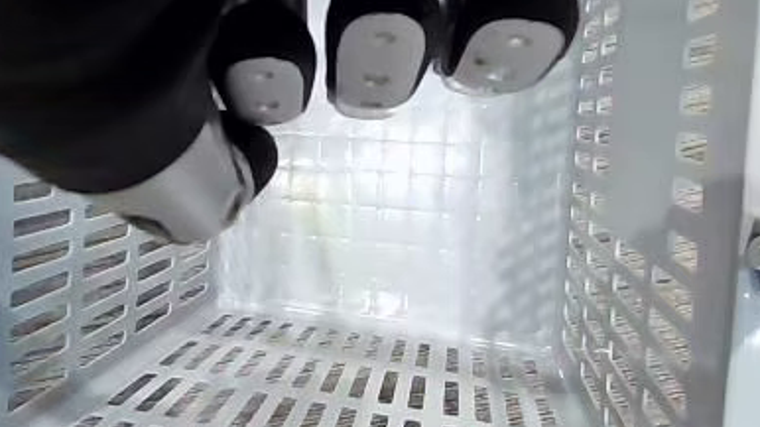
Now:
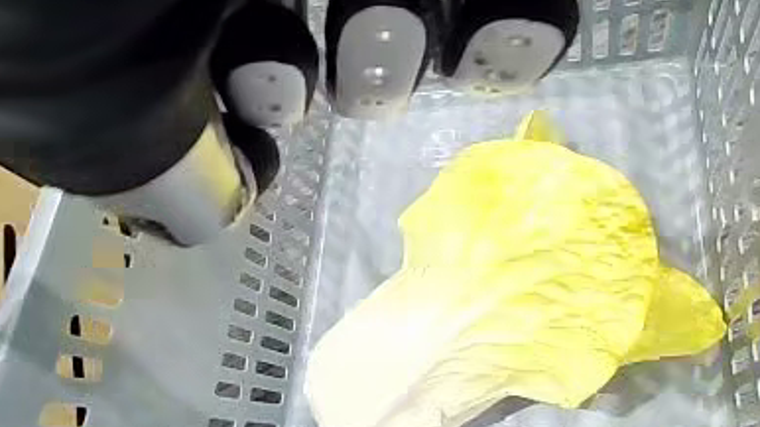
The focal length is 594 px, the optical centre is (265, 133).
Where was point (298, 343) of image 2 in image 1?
hidden
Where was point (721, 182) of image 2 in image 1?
hidden
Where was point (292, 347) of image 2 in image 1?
hidden
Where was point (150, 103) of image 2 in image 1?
on the gripper
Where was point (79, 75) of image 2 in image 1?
on the gripper
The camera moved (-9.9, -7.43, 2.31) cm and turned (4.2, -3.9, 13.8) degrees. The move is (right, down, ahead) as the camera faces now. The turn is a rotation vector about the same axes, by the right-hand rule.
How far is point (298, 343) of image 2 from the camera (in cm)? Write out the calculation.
Same point in image 1: hidden, so can't triangulate
Estimated depth ≈ 34.5 cm
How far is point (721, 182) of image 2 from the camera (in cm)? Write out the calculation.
Same point in image 1: hidden, so can't triangulate
Estimated depth ≈ 26.0 cm
